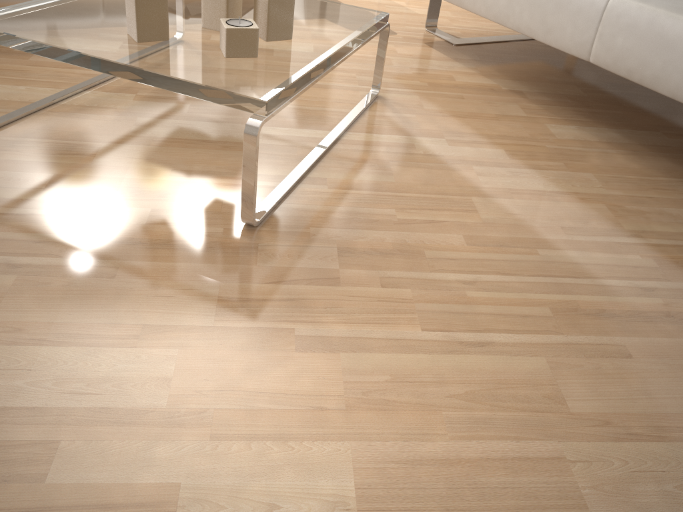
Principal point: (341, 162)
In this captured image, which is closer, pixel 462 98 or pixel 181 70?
pixel 181 70

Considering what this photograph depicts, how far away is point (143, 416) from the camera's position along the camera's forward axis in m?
0.72

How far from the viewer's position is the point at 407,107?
1671mm

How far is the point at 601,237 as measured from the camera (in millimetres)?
1191

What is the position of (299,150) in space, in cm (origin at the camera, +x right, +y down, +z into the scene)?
(-10, -3, 137)

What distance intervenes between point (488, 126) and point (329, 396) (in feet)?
3.37

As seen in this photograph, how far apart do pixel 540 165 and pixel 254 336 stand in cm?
89

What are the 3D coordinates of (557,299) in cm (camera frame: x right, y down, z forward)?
(37, 24, 101)

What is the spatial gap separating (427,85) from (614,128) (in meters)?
0.57

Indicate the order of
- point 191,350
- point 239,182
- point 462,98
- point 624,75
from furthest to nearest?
point 462,98, point 624,75, point 239,182, point 191,350

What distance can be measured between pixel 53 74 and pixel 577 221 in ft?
4.55

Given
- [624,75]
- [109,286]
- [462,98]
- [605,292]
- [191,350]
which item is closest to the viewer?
[191,350]

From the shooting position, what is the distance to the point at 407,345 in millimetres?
873

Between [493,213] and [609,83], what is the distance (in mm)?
1118

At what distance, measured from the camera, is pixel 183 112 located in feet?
4.86

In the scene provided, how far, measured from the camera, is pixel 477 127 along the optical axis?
1.60m

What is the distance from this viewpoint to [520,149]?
1.51 meters

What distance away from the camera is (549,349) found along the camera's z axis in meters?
0.90

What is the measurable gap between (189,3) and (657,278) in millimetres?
1204

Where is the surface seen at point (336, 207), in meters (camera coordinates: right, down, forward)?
(-0.01, 0.09, 1.18)

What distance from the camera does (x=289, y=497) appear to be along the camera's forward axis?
25.7 inches

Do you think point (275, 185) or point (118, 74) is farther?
point (275, 185)

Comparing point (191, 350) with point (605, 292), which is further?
point (605, 292)
